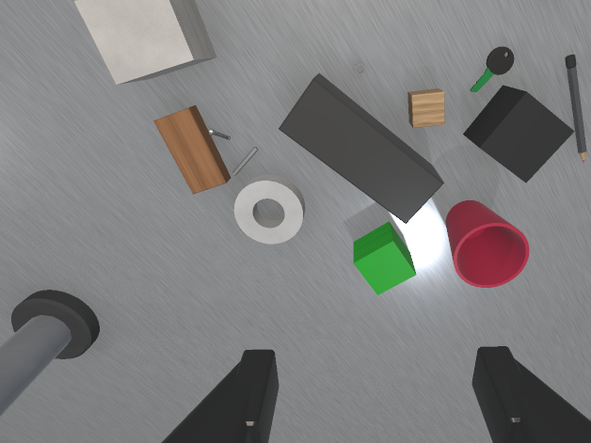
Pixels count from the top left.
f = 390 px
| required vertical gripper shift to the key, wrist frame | 44mm up |
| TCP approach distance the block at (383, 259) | 260mm |
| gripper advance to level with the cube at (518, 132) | 251mm |
